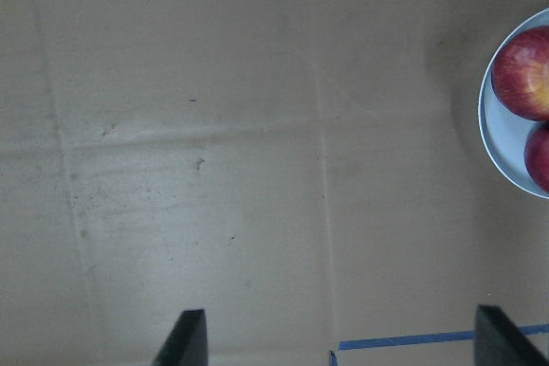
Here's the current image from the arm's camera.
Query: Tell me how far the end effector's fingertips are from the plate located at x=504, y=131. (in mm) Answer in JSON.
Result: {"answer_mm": 327}
